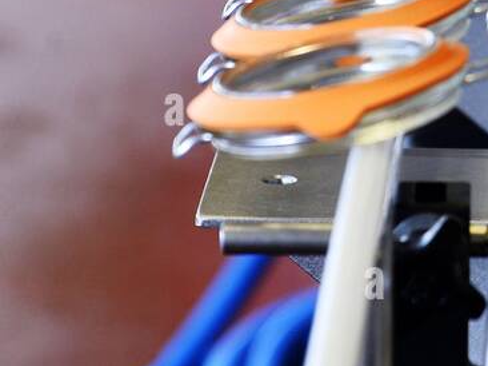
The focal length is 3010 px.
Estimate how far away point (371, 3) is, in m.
1.05
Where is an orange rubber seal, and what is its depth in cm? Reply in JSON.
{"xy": [326, 100], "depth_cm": 98.4}
